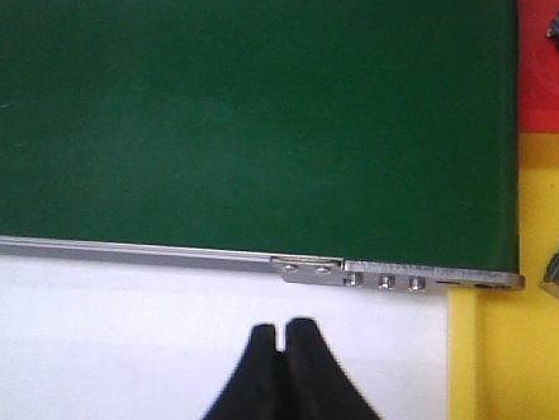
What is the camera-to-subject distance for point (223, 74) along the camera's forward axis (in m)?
0.312

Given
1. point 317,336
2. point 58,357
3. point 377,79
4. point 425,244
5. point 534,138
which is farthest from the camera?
point 58,357

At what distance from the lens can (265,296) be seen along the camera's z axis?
0.355 meters

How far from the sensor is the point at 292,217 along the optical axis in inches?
11.49

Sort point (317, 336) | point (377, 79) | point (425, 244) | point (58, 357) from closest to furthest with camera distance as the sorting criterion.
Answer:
1. point (317, 336)
2. point (425, 244)
3. point (377, 79)
4. point (58, 357)

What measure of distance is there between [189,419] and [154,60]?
0.192 m

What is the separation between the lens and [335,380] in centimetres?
9.0

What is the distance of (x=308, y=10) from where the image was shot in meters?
0.315

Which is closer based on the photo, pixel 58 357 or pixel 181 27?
pixel 181 27

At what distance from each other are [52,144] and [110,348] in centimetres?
12.1

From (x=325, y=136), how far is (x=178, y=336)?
0.144m

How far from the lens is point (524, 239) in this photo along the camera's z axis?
13.56 inches

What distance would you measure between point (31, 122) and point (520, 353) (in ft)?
0.914

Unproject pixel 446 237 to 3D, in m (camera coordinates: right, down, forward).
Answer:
(0.076, 0.013, 0.283)

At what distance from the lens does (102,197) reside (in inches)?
11.93

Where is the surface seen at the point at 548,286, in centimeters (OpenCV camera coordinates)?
(13.9, 3.9, 32.7)

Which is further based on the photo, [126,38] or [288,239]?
[126,38]

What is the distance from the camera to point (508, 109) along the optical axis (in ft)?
0.967

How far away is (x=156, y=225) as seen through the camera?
29.7 centimetres

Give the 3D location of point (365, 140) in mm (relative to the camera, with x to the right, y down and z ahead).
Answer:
(41, -33, 297)

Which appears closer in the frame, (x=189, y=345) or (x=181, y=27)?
(x=181, y=27)

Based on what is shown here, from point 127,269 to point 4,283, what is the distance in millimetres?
74

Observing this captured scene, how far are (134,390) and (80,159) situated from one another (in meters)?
0.133
